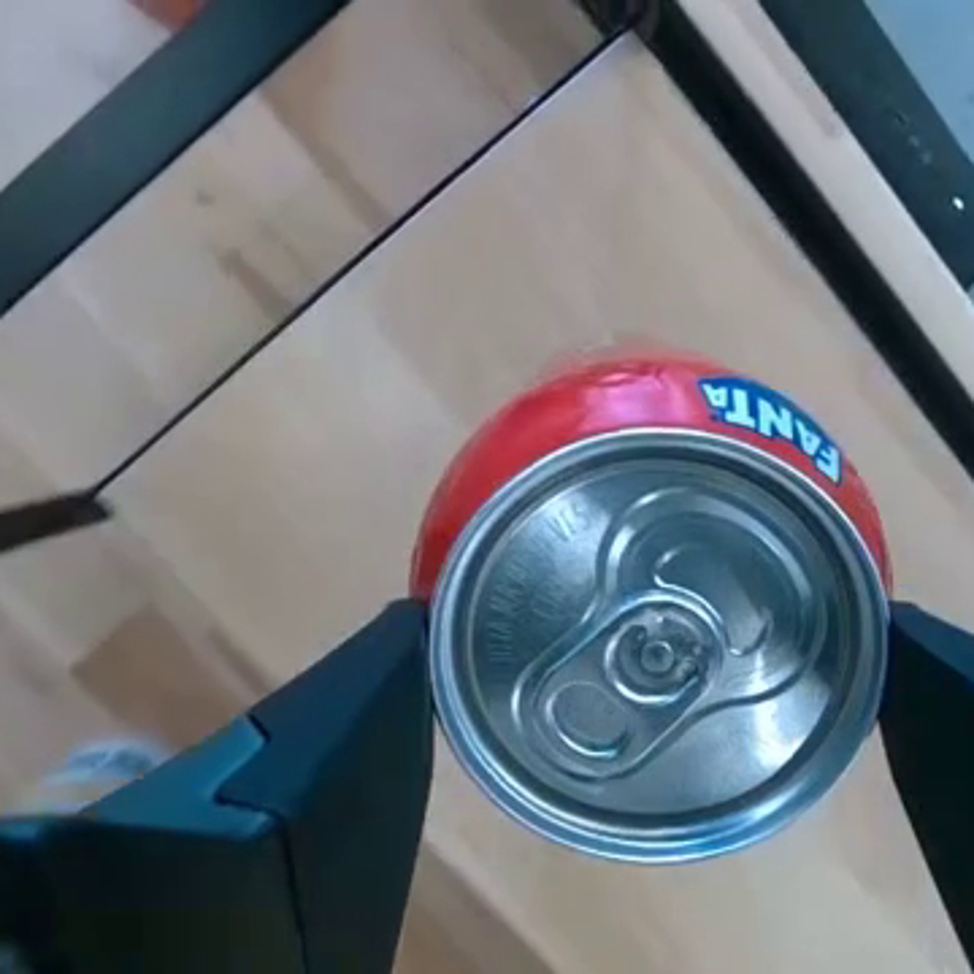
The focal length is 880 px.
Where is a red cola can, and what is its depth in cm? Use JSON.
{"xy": [650, 553], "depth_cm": 9.7}
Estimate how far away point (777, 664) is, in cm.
10.0
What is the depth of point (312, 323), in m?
0.247
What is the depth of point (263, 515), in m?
0.255
